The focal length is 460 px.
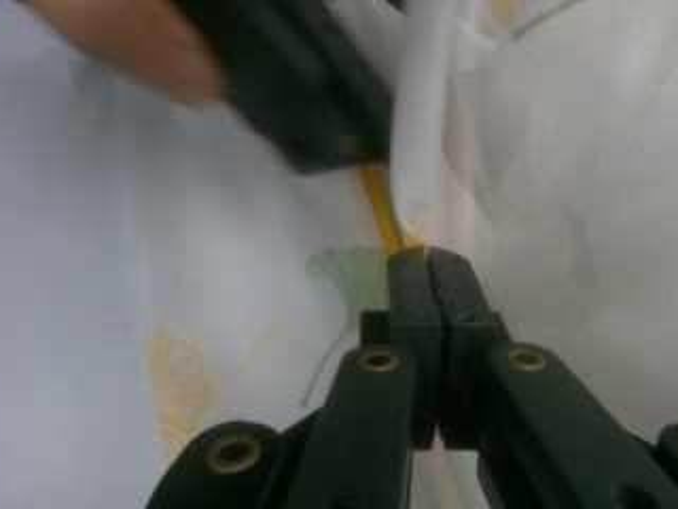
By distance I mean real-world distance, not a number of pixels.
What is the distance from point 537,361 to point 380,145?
2.95 inches

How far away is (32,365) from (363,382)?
13.9 cm

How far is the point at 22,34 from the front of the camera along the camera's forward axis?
0.20 meters

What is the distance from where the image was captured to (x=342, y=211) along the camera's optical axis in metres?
0.18

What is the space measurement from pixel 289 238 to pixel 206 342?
0.05m

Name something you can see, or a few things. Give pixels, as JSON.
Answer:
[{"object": "pillowcase", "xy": [621, 213]}, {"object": "thin yellow strip", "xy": [384, 213]}]

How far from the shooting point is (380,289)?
167 mm

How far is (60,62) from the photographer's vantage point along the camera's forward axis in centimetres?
20.0

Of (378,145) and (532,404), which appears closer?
(532,404)

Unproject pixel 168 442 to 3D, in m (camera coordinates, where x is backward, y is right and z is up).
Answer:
(-0.149, -0.053, -0.059)

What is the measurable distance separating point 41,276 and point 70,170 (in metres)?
0.04

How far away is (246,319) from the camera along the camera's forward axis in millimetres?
163

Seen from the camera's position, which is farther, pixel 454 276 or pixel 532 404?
pixel 454 276

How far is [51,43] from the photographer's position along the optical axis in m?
0.20

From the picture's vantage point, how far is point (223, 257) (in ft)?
0.56

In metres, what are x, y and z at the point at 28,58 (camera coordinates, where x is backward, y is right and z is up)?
(-0.201, -0.127, 0.081)

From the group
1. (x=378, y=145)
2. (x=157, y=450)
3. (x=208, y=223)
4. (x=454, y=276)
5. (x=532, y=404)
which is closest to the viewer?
(x=532, y=404)

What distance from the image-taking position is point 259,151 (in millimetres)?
186
